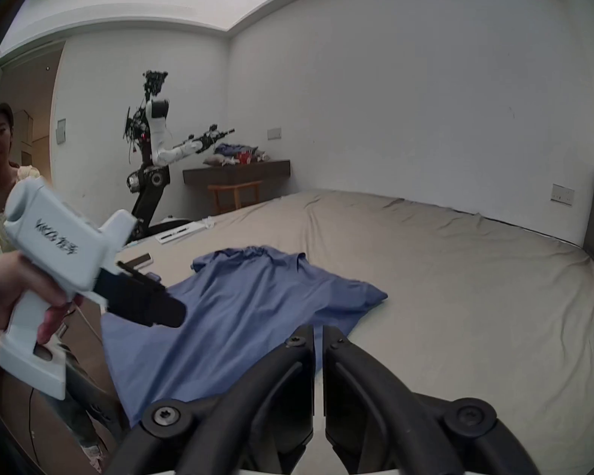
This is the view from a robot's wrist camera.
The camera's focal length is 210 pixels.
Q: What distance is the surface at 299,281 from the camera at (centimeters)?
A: 48.3
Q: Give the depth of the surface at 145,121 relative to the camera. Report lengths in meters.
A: 0.992
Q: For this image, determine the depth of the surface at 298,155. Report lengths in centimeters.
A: 168.1
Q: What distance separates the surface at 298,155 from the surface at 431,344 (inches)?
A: 65.3
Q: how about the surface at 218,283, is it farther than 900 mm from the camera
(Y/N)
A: N.
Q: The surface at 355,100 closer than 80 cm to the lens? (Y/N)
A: N.
